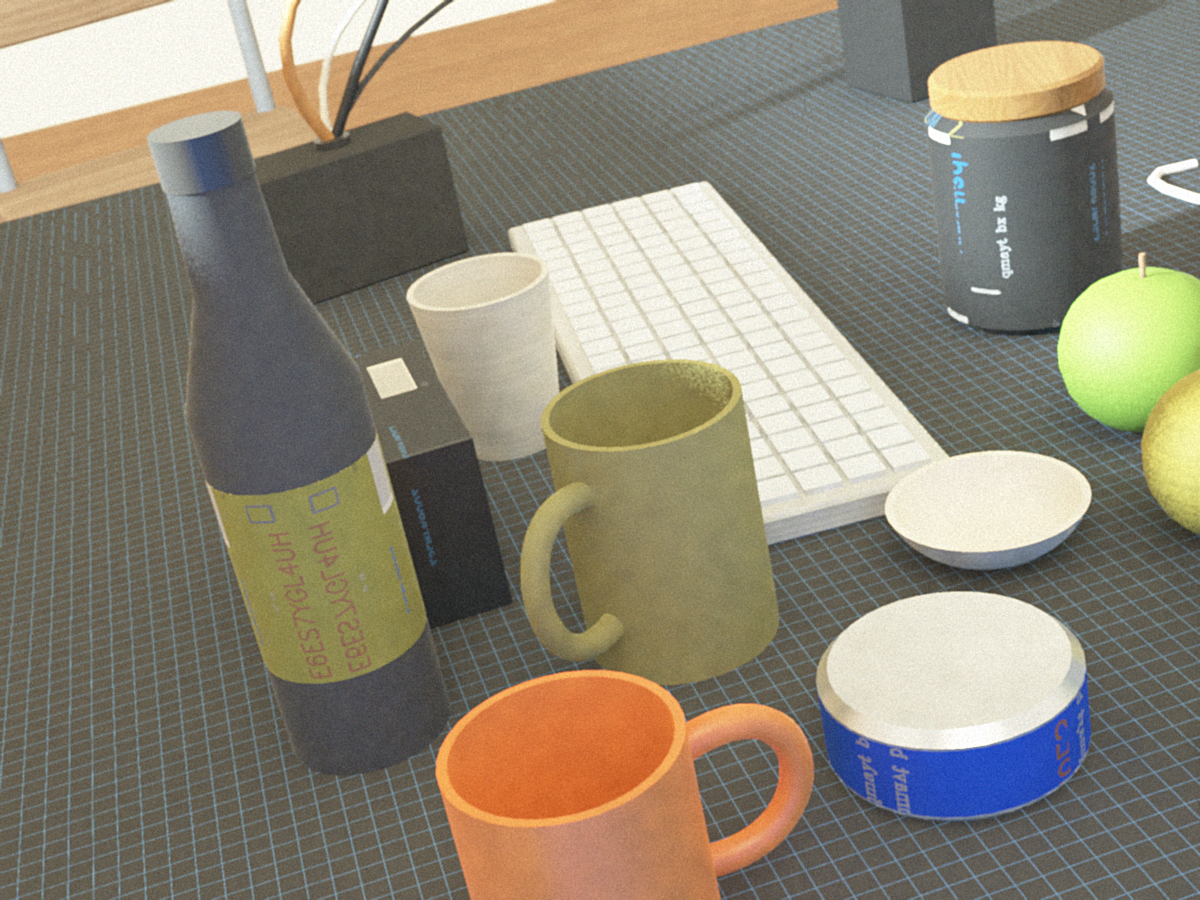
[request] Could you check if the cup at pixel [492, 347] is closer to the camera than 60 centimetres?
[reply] No.
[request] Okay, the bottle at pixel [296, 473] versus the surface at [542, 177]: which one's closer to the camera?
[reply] bottle at pixel [296, 473]
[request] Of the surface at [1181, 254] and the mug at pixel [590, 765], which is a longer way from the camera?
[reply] surface at [1181, 254]
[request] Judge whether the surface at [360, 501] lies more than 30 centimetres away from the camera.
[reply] Yes.
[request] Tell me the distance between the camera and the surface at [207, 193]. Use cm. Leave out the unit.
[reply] 54.3
